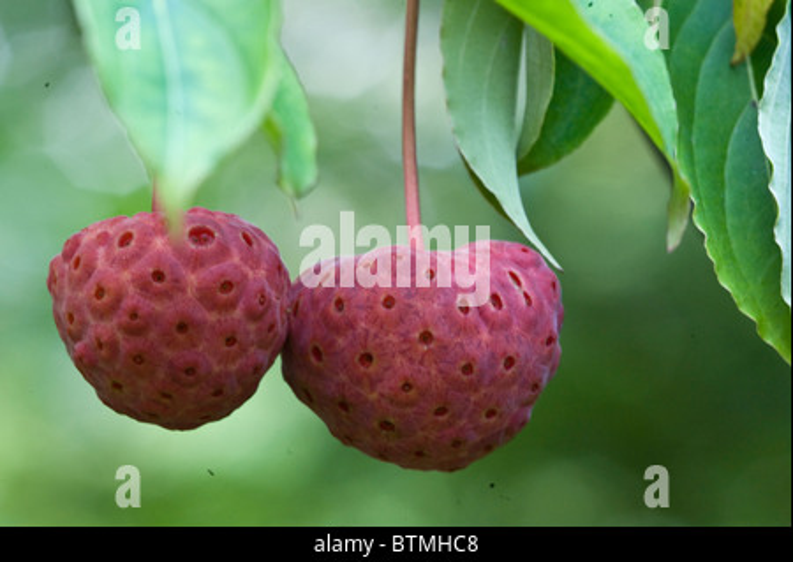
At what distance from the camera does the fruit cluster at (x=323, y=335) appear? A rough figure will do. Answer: It's roughly 15 centimetres from the lens.
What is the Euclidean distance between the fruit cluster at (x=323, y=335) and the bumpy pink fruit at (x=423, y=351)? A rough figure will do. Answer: It's about 1 centimetre.
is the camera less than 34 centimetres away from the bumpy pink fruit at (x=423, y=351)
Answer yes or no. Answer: Yes.
